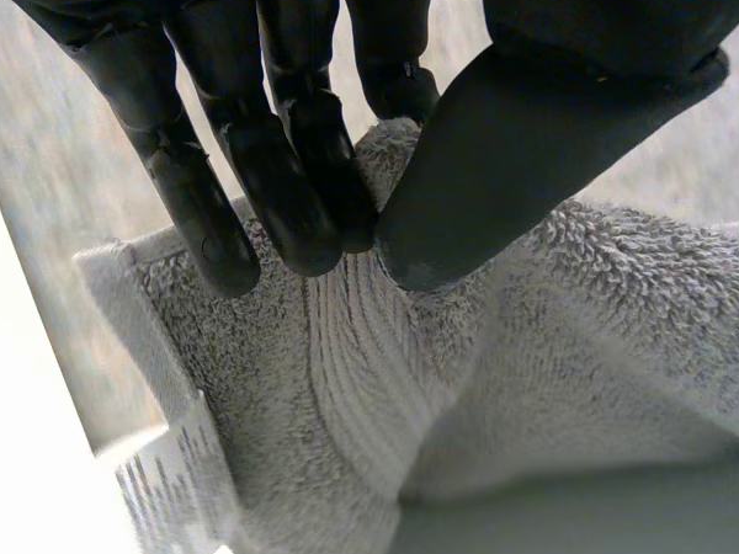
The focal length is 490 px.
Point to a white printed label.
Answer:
(176, 488)

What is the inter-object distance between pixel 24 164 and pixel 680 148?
987mm

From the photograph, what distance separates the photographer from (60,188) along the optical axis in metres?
0.650

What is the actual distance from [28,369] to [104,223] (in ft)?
0.688

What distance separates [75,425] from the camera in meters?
0.649

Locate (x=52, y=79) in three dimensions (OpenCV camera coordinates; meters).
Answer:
(-0.420, -0.262, 0.635)

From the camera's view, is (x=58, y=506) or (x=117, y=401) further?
(x=117, y=401)

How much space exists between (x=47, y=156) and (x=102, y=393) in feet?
1.096

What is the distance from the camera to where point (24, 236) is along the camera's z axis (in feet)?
2.122

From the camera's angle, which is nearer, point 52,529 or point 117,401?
point 52,529

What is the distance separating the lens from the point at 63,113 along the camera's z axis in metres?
0.642

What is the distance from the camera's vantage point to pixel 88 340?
0.672 metres

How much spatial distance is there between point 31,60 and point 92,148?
130 millimetres

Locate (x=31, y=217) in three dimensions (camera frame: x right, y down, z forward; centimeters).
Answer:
(-45.7, -8.1, 64.7)

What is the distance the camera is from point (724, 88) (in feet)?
2.605

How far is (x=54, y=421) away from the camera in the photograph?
0.606 m

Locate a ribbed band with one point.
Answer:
[355,363]

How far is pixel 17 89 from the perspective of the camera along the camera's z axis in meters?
0.630
